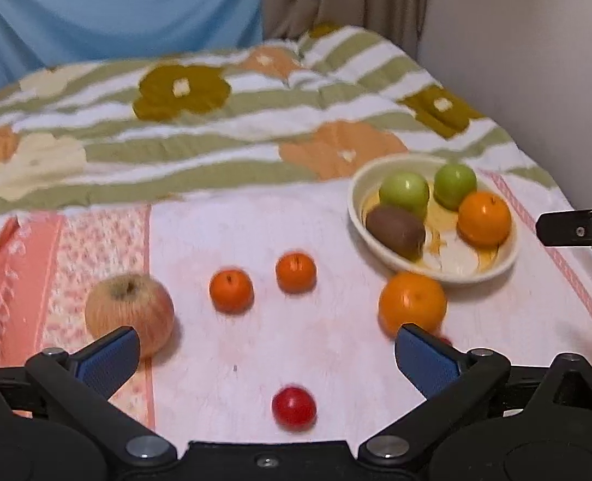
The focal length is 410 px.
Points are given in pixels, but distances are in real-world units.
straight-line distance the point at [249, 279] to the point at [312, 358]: 10.0cm.
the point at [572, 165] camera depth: 92.4cm.
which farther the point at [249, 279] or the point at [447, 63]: The point at [447, 63].
